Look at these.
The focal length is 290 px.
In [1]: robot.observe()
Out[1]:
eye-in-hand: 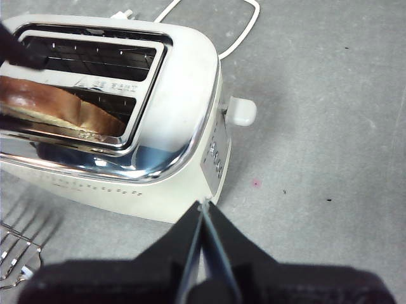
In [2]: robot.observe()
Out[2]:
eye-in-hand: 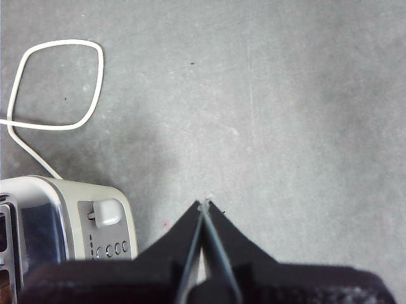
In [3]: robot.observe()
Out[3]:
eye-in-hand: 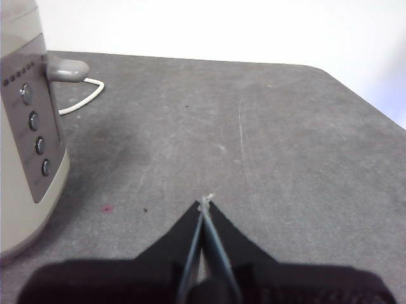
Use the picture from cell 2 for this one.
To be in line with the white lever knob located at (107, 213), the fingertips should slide 109 mm to the left.
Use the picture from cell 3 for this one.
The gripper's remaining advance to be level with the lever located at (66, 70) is 117 mm.
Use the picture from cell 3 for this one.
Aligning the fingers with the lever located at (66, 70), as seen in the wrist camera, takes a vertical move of 50 mm up.
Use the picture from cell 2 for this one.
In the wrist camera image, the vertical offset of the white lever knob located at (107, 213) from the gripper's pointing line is 103 mm down.
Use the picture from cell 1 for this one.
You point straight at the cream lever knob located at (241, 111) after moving 32 mm to the right and 10 mm up.
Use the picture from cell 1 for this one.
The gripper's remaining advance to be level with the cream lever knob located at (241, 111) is 152 mm.
